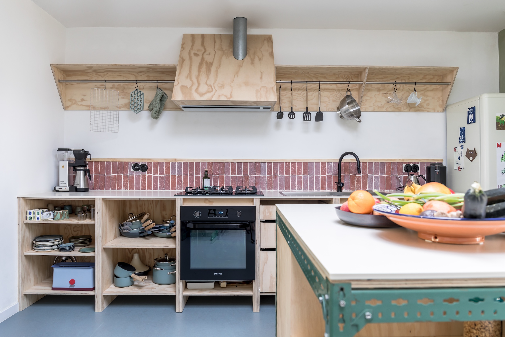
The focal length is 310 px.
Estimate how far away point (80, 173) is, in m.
2.836
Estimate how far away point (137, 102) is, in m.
2.992
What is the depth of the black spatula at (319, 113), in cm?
298.4
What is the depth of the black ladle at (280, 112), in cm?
299.4
